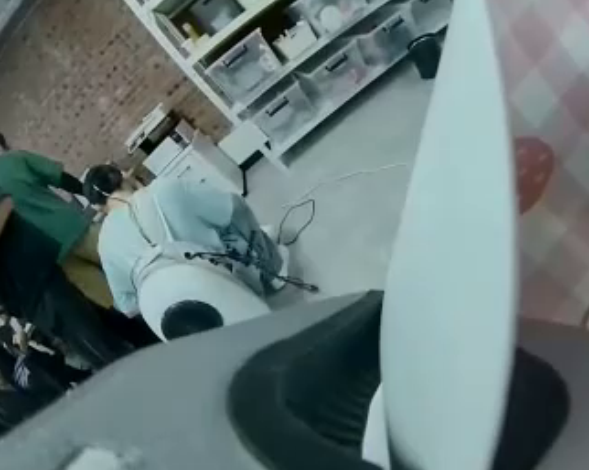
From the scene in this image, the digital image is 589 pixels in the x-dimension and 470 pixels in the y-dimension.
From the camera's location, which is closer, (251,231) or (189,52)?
(251,231)

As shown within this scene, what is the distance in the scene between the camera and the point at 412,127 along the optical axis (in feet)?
4.589

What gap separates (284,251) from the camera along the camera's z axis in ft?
5.054

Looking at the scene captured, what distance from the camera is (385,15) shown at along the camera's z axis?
1.477 metres

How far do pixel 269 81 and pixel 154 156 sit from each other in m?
1.018

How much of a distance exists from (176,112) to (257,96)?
98.4 cm

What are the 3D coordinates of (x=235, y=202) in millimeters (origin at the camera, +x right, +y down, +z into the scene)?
(-253, -133, 1209)

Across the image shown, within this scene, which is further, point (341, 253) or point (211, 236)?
point (341, 253)

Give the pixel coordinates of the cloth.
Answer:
[450, 247]

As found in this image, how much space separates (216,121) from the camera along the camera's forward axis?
239.2 cm

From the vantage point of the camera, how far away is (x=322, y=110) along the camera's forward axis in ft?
6.198

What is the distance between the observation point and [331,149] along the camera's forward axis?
1.841 m

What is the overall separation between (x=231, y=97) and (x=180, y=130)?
1.580 ft

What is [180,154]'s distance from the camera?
200.6 cm

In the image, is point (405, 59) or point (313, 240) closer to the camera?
point (313, 240)

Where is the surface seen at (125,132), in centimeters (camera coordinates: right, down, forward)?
(-153.6, -79.6, 230.2)

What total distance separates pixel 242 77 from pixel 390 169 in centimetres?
110.1

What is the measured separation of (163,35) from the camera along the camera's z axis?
1395mm
